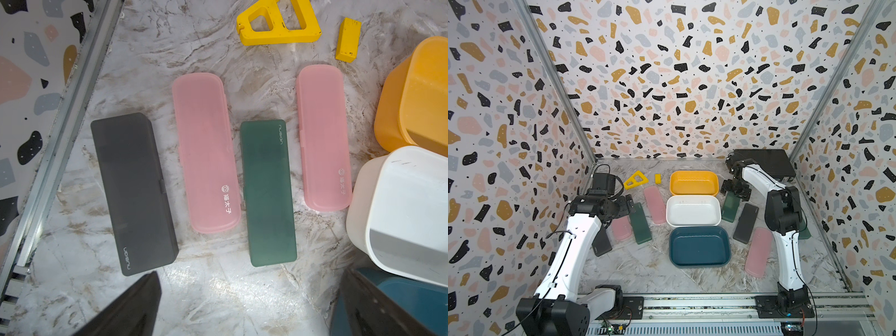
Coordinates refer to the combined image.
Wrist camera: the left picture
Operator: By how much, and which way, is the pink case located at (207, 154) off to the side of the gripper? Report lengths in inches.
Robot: 2.5 inches to the left
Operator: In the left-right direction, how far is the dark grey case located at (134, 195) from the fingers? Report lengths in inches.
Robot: 6.0 inches to the left
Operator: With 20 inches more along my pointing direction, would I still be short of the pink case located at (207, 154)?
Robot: no
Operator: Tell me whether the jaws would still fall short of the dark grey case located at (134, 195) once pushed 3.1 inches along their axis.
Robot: yes
